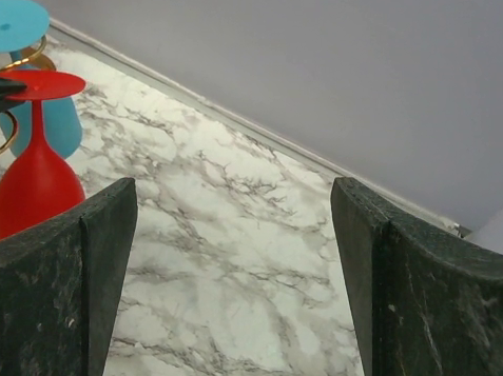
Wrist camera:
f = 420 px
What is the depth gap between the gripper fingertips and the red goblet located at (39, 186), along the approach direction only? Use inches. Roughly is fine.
Still 4 inches.
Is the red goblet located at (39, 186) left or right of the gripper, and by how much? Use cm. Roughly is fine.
Probably 17 centimetres to the left.
